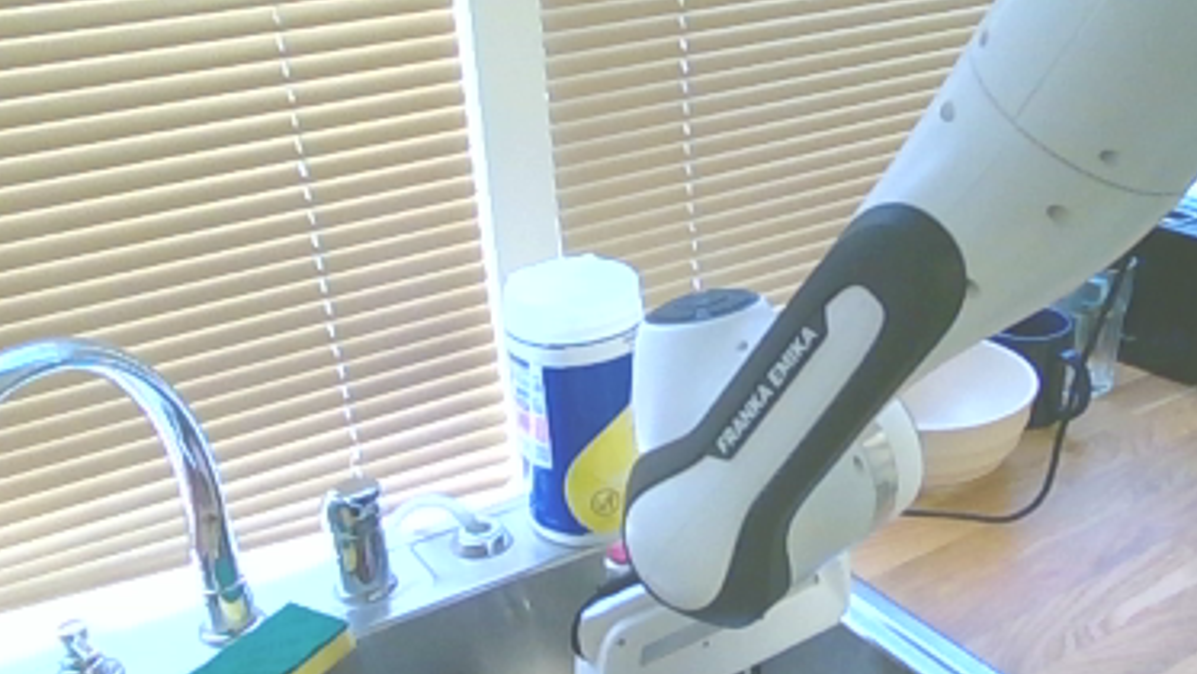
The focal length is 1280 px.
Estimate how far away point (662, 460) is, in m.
0.626
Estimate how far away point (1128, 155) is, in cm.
48.7
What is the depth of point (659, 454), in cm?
63.1
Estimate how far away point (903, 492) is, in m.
0.686
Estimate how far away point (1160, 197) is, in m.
0.506
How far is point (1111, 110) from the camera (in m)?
0.477
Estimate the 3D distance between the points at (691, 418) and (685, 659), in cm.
16.7
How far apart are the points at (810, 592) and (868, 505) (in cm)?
19.0
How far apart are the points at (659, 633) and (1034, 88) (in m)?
0.416
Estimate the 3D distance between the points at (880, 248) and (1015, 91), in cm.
8.0
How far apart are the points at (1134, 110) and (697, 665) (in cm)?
45.6
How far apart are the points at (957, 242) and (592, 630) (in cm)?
35.7
